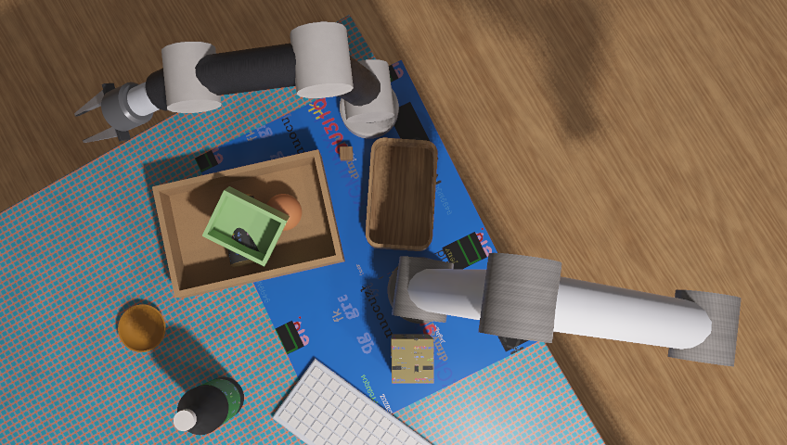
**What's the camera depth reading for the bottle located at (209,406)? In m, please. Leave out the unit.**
1.36

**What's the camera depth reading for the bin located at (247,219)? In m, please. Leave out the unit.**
1.54

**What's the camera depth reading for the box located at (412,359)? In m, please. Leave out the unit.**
1.40

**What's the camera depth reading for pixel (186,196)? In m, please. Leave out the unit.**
1.61

